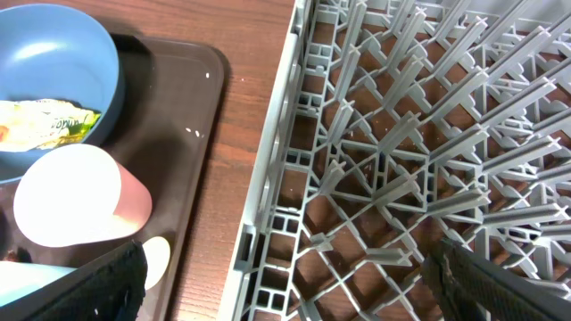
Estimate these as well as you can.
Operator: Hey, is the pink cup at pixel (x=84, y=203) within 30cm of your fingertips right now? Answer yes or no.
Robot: yes
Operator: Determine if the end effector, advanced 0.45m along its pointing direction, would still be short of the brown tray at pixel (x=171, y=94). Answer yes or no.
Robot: no
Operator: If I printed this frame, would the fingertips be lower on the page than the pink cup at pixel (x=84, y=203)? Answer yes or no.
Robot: Yes.
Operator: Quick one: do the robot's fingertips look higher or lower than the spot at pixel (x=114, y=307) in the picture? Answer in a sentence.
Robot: The robot's fingertips are higher in the picture.
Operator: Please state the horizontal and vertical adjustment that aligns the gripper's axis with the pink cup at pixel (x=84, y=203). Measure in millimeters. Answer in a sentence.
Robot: The alignment correction needed for the pink cup at pixel (x=84, y=203) in the gripper's frame is 145mm left and 45mm down.
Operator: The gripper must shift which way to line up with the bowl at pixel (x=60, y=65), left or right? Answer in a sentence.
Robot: Horizontally, the bowl at pixel (x=60, y=65) is offset from the gripper to the left.
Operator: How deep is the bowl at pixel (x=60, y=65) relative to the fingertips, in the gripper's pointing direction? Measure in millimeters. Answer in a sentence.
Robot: The fingertips would come level with the bowl at pixel (x=60, y=65) after a forward move of 283mm.
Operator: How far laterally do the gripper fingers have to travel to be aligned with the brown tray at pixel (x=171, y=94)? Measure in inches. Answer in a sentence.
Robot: The lateral offset of the brown tray at pixel (x=171, y=94) from the gripper fingertips is 5.1in left.
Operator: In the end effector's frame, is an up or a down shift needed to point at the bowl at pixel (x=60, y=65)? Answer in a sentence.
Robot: For pointing at the bowl at pixel (x=60, y=65), the required vertical shift in the gripper's own frame is up.
